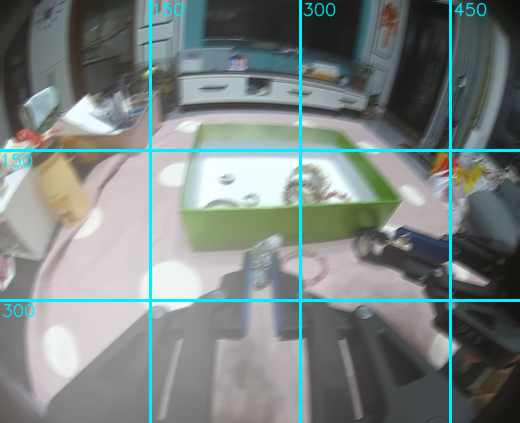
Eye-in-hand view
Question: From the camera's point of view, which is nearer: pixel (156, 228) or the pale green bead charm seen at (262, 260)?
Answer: pale green bead charm seen at (262, 260)

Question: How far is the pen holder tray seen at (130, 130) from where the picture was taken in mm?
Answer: 319

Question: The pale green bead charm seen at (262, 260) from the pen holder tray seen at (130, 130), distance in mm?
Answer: 377

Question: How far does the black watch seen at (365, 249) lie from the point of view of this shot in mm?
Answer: 230

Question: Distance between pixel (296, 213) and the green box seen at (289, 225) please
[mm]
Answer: 18

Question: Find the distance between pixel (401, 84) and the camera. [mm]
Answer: 1941

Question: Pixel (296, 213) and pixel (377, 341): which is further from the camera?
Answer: pixel (296, 213)

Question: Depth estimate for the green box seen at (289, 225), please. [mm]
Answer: 216

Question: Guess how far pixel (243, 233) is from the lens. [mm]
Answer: 215

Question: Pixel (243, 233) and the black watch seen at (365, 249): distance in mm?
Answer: 159

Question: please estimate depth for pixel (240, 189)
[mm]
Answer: 311

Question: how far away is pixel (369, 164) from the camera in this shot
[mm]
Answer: 286

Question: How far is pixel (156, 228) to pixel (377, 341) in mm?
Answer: 268

